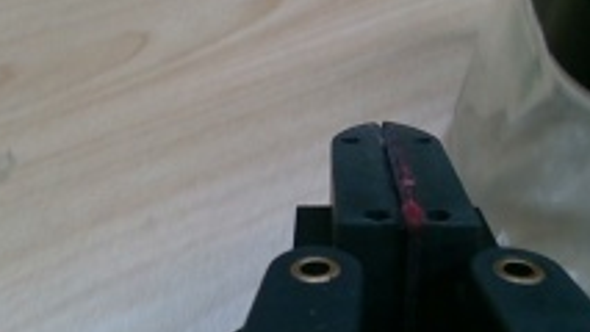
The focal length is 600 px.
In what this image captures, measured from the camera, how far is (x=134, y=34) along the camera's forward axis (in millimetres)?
200

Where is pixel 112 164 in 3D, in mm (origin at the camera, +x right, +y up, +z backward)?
(-50, 1, -167)

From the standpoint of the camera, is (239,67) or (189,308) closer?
(189,308)

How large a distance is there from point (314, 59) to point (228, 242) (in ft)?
0.241

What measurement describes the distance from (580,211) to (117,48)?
0.149 meters

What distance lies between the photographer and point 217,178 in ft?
0.543

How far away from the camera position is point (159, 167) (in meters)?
0.167

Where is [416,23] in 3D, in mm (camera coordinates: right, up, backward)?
(44, 51, -213)

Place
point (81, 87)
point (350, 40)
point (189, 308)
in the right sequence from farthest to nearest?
point (350, 40), point (81, 87), point (189, 308)

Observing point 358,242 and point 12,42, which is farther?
point 12,42

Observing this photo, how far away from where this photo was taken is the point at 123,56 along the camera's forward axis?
194mm

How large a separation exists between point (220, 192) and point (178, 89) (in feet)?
0.135

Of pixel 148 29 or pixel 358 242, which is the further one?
pixel 148 29

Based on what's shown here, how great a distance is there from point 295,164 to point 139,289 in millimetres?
53

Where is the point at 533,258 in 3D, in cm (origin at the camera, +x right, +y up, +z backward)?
(3.0, -1.2, -7.4)

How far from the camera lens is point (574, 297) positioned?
67 mm

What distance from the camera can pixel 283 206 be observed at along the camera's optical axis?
0.161m

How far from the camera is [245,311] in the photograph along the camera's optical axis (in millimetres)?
142

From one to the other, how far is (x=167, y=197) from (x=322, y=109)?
54 millimetres

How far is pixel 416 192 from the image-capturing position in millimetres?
87

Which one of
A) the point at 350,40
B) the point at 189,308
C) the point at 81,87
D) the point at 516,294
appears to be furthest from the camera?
the point at 350,40

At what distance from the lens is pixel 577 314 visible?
0.064 metres

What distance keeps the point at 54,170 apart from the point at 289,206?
64 millimetres
